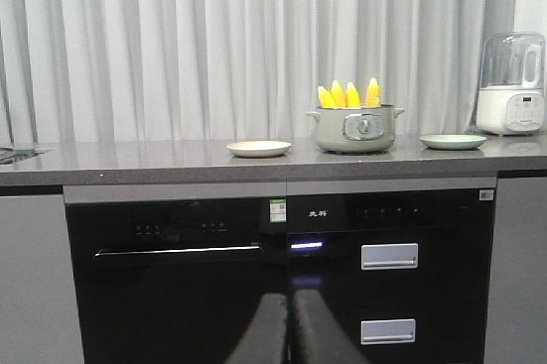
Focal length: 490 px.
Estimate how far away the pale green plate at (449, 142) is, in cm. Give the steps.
Physical span ≈ 17.3 cm
Opposite edges: (422, 142), (483, 142)
Span in pixels = 483 − 422 = 61 px
Distance = focal length × physical span ÷ span in pixels = 490 × 17.3 ÷ 61 = 139.0 cm
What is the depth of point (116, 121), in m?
1.857
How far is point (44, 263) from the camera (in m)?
1.303
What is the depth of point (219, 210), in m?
1.320
